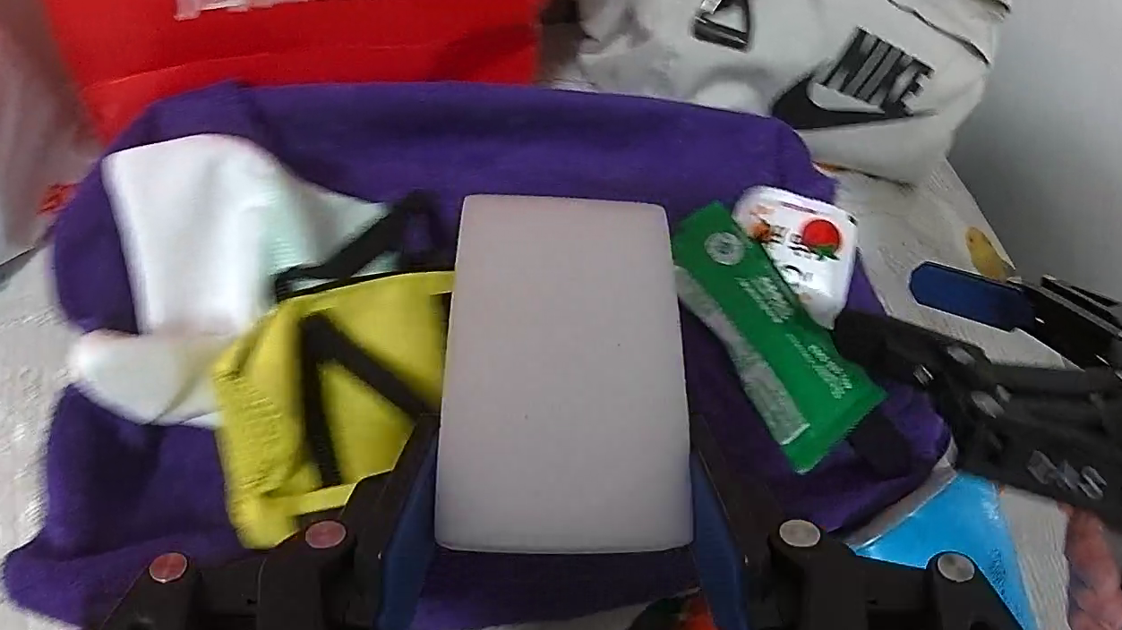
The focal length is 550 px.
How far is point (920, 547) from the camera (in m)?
0.146
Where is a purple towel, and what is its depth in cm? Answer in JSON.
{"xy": [133, 493], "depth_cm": 13.3}
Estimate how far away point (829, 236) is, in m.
0.247
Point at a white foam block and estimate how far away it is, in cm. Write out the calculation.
Position in the image: (561, 408)
Endpoints: (445, 373), (683, 376)
Span in pixels = sqrt((683 - 445)^2 + (376 - 373)^2) = 238 px
Real span: about 5.0 cm
Depth = focal length * real span / span in pixels = 550 * 5.0 / 238 = 11.6 cm
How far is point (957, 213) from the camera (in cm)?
37.3
